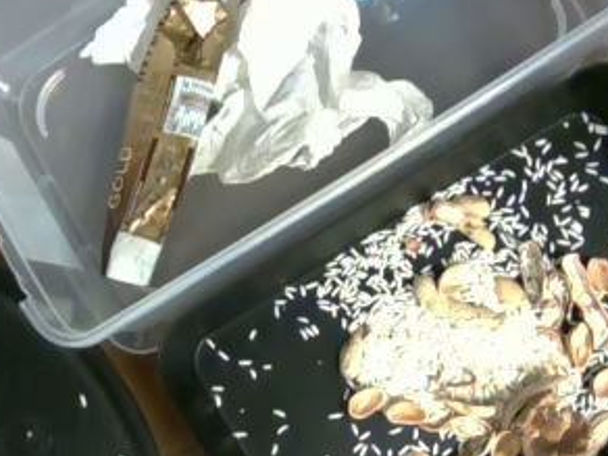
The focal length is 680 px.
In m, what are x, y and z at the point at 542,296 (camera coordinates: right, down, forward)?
(0.119, 0.035, 0.345)

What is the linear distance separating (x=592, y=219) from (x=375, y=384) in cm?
13.9

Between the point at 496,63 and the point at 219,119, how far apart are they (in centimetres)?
15.1

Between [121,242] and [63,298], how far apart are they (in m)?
0.058

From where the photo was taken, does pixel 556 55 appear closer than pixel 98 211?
Yes

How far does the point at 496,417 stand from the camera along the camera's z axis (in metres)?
0.334

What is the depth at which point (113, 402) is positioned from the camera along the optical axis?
33.9 cm

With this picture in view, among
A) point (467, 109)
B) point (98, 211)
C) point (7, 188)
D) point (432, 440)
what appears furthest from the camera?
point (98, 211)

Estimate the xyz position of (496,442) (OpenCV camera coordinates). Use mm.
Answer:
(95, 106, 332)

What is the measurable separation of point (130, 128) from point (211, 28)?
6.7 centimetres

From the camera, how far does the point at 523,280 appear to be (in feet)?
1.141

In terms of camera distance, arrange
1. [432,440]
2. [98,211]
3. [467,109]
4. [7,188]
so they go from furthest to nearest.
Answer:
[98,211], [432,440], [7,188], [467,109]

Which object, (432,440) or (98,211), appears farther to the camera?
(98,211)

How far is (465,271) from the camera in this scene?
1.150 feet

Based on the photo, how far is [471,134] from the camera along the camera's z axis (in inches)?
13.88

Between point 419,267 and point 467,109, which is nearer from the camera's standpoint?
point 467,109

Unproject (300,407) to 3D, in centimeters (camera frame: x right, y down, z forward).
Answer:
(-0.2, 9.3, 34.5)

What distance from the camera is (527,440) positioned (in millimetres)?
325

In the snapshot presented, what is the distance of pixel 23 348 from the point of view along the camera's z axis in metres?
0.357

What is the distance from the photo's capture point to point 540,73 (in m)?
0.283

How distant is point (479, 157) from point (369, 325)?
0.344 feet

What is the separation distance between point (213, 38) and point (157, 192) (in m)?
0.086

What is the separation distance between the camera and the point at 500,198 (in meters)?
0.360
